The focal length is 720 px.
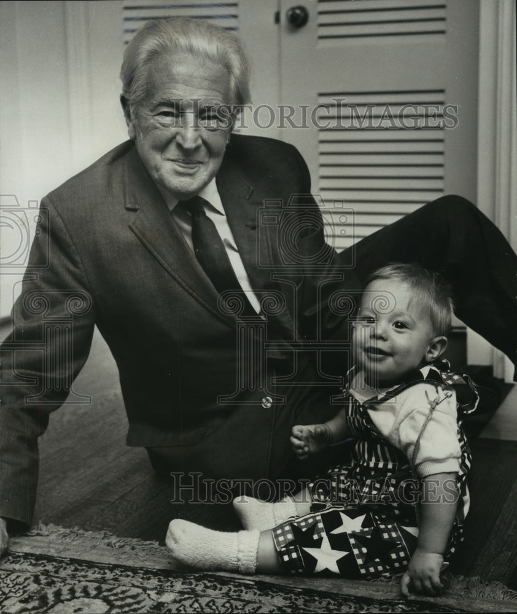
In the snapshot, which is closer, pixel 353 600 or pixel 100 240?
pixel 353 600

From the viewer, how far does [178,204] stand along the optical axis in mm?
1438

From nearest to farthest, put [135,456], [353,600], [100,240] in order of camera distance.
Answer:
[353,600] → [100,240] → [135,456]

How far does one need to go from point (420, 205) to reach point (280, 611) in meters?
0.90

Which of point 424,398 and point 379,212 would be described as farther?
point 379,212

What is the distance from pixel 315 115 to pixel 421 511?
813 mm

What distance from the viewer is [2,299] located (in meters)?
1.53

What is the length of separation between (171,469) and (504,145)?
0.97 meters

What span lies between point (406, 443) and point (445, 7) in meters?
0.83

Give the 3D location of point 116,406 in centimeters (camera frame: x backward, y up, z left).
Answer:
(-195, -27, 38)

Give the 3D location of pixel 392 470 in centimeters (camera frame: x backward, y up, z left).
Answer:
(-132, -30, -24)

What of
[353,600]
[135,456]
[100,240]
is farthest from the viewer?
[135,456]

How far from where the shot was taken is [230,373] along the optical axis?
4.89ft

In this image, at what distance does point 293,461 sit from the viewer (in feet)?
4.93

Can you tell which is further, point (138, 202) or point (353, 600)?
point (138, 202)

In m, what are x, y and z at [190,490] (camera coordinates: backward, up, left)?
(-1.53, -0.39, 0.14)

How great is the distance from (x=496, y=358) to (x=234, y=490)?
0.71 meters

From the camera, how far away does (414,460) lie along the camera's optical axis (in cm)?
124

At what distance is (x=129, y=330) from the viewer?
57.9 inches

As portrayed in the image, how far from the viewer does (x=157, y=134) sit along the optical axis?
1.38 m

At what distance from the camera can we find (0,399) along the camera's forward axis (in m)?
1.43

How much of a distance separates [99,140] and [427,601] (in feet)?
3.45

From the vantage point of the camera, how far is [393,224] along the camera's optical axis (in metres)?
1.56
